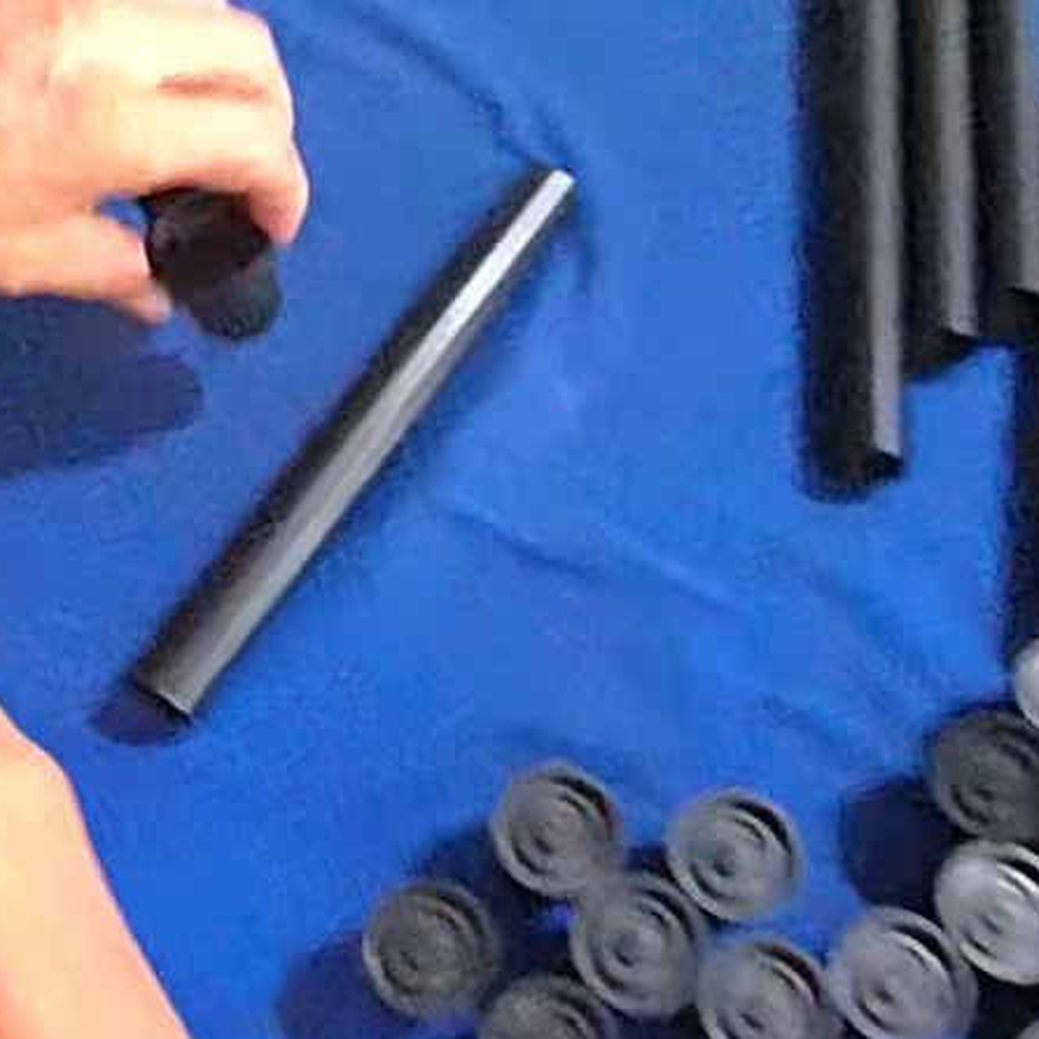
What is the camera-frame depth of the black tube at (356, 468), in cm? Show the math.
Edges: (565, 174), (150, 705)
Physical span across the line of sight ≈ 21.5 cm
Apparent span = √((565 - 150)² + (705 - 174)²) = 674 px
Focal length ≈ 1330 px
Depth = focal length · physical span / apparent span = 1330 · 21.5 / 674 = 42.4 cm
